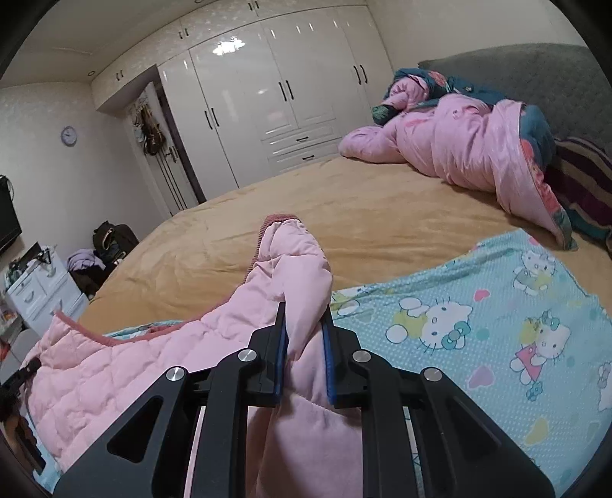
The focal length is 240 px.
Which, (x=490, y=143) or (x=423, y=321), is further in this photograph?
(x=490, y=143)

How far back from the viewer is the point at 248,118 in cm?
201.6

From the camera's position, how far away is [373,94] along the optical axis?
1.967 meters

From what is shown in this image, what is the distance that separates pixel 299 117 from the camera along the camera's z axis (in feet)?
6.751

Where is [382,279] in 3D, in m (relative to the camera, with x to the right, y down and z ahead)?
(0.131, 0.047, 0.376)

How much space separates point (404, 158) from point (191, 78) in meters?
2.230

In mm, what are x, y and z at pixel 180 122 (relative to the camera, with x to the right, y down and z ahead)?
(-1289, -1346, 1929)

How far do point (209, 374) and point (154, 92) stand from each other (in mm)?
3107

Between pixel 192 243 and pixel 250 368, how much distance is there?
0.881 m

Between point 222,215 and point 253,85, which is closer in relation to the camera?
point 222,215

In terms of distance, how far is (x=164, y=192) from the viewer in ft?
9.024

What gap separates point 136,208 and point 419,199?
10.126 feet

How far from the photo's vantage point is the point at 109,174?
193.9cm

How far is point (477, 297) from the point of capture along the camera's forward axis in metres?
0.272

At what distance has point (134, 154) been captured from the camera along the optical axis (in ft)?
8.011

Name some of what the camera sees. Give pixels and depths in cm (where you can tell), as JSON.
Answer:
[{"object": "grey headboard", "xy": [536, 69]}, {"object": "blanket", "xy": [478, 326], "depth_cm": 23.4}, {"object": "jacket", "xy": [115, 356], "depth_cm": 24.0}]

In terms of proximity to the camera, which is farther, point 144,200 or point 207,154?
point 144,200

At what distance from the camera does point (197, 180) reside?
2.350 meters
